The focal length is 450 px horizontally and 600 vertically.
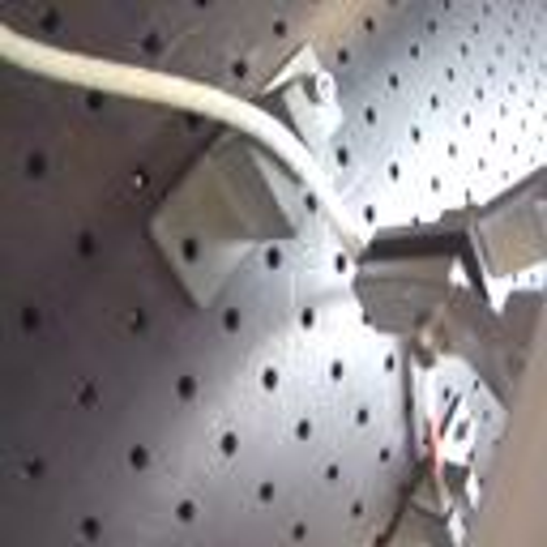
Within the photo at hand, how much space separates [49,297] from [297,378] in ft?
0.314

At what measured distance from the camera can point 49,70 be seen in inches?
4.19

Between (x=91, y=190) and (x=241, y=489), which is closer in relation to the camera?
(x=91, y=190)

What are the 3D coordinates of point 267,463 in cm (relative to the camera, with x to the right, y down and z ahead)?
(-0.4, 5.4, 16.7)

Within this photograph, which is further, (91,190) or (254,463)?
(254,463)

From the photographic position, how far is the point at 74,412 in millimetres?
125

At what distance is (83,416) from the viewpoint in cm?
12.7

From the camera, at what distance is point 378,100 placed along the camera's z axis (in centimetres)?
19.9

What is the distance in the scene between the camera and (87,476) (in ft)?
0.418

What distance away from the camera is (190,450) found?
0.487 ft

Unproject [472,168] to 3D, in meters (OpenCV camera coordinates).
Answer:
(0.117, -0.049, 0.250)

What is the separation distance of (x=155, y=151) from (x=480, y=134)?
206 mm

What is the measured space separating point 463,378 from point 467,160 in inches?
3.82

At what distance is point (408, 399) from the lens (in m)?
0.221

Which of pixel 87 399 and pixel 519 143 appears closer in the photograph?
pixel 87 399

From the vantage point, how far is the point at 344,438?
7.52 inches

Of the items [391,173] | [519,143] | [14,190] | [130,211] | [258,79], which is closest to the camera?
[14,190]

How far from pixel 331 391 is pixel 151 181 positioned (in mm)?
98

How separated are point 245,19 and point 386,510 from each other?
18.3cm

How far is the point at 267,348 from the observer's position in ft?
0.545

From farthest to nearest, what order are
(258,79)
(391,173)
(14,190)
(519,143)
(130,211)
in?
(519,143), (391,173), (258,79), (130,211), (14,190)

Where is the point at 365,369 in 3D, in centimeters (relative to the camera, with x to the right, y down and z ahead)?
(3.9, 3.1, 19.7)

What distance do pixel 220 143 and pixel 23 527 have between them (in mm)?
113
